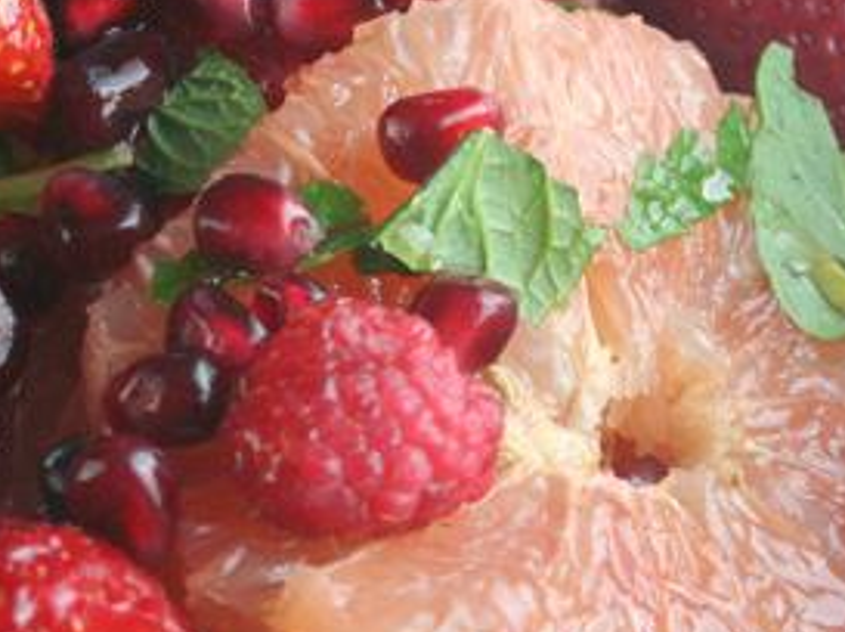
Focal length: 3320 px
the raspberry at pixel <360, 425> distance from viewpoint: 233 mm
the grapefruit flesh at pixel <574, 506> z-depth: 243 mm
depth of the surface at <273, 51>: 270 mm
